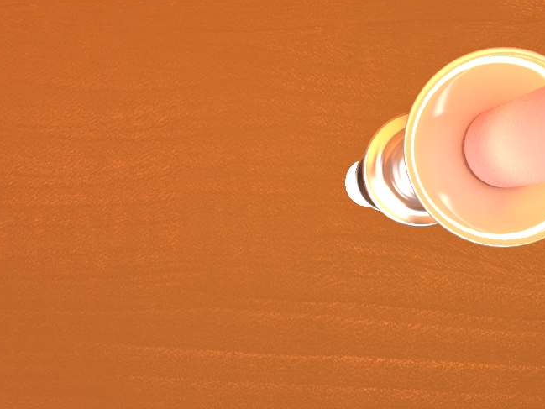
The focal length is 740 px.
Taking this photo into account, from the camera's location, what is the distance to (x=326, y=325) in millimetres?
282

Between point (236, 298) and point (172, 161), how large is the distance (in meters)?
0.06

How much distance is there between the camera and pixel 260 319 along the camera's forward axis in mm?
284

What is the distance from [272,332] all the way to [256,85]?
0.31 feet

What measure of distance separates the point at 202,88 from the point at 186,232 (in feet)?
0.18

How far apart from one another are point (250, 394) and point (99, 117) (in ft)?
0.39

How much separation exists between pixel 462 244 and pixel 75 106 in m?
0.16

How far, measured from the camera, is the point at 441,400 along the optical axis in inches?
11.0

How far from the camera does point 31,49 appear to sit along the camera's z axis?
288 mm

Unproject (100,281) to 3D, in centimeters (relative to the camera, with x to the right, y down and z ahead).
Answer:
(-6, 3, 29)

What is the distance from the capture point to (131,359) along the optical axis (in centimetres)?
29

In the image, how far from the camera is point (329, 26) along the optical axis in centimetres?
28

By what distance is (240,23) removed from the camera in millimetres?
283

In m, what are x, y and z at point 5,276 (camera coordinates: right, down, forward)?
(-0.10, 0.03, 0.29)

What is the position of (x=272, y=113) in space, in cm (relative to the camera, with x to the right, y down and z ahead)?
(0, -3, 28)

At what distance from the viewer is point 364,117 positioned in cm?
28

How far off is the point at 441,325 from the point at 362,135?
0.08m

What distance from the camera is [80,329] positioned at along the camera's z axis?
289 mm
